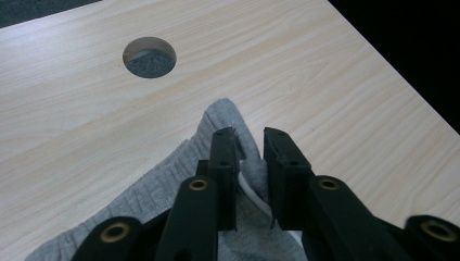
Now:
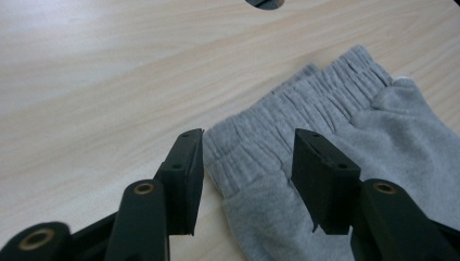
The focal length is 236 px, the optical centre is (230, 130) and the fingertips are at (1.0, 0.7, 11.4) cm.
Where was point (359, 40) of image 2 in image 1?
[257, 99]
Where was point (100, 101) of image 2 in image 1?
out of view
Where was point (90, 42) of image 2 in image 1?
out of view
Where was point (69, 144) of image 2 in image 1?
out of view
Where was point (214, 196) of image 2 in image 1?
out of view
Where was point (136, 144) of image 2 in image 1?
out of view
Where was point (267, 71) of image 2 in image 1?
[143, 151]
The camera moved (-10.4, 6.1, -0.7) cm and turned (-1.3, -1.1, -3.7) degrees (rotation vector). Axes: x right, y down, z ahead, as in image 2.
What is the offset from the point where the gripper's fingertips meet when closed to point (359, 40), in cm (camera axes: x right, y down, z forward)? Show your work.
Same point in image 1: (257, 99)
Lens distortion: small
With the camera's turn undone = (257, 99) rotated by (1.3, 1.1, 3.7) degrees = (264, 95)
Shift in x = 264 - 359 = -95 px
Pixels from centre = 264 - 230 = 34 px
Depth = (focal length × move right - pixels from centre × move ahead) / shift = (236 × (-10.4) - 34 × (-0.7)) / (-95) = (-2454.4 - (-23.8)) / (-95) = -2430.6 / (-95) = 25.6 cm
Right of the camera ≈ 14.2 cm
Down from the camera ≈ -9.8 cm
Offset = (right, down, depth) - fingertips = (14.2, -9.8, 25.6) - (1.0, 0.7, 11.4) = (13.2, -10.5, 14.2) cm
Between the fingers? no
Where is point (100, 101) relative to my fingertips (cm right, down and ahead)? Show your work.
Same point in image 1: out of view, so can't triangulate
Depth ≈ 16.7 cm
Right of the camera = (x - centre x) × depth / focal length = (100 - 230) × 16.7 / 236 = -9.2 cm
Down from the camera = (y - centre y) × depth / focal length = (101 - 130) × 16.7 / 236 = -2.1 cm
Offset = (right, down, depth) - fingertips = (-9.2, -2.1, 16.7) - (1.0, 0.7, 11.4) = (-10.2, -2.8, 5.3) cm
Between the fingers? no
